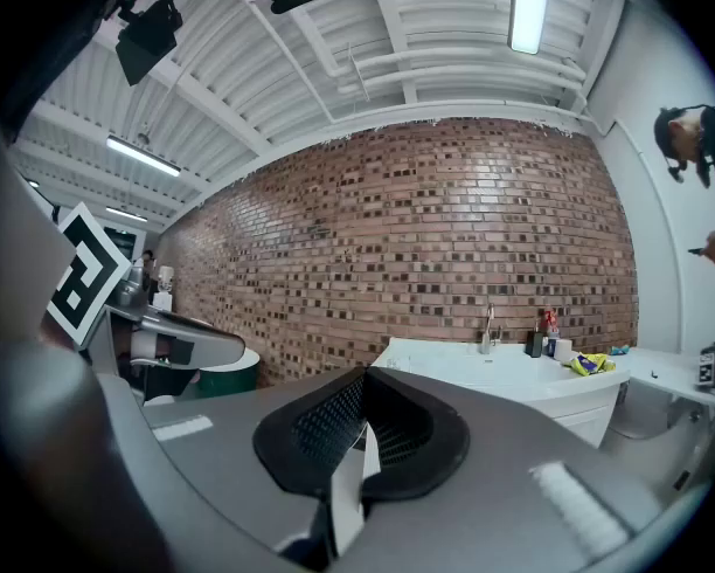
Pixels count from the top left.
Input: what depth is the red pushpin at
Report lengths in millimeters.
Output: Can't see any red pushpin
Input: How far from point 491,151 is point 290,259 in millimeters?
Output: Approximately 1694 mm
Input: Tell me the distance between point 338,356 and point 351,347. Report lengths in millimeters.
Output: Approximately 111 mm
